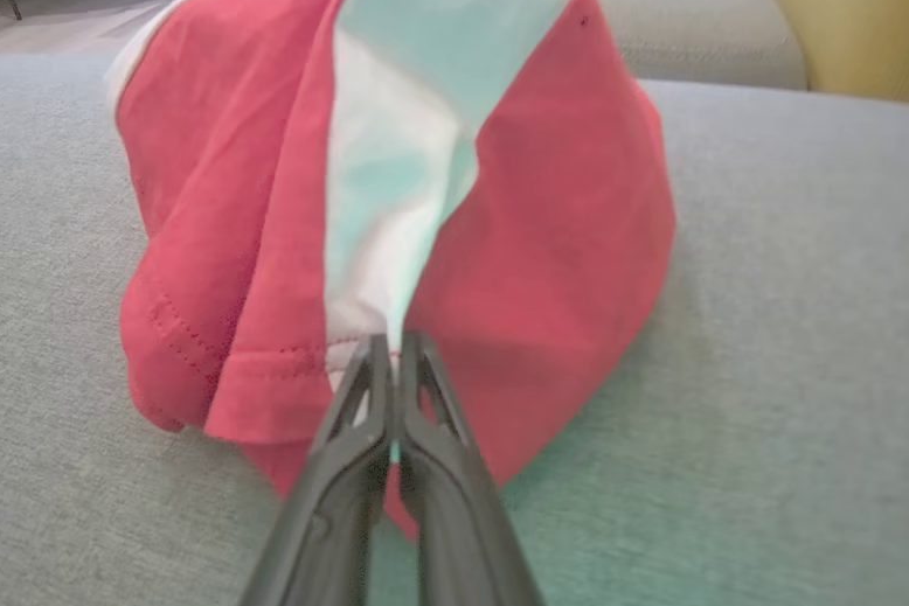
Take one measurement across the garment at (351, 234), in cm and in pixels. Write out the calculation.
Real span ≈ 13.1 cm
Opposite edges: (129, 360), (631, 78)
Span in the image = √((631 - 129)² + (360 - 78)²) = 576 px
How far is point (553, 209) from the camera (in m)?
0.13
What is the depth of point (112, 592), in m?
0.13
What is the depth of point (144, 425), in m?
0.16
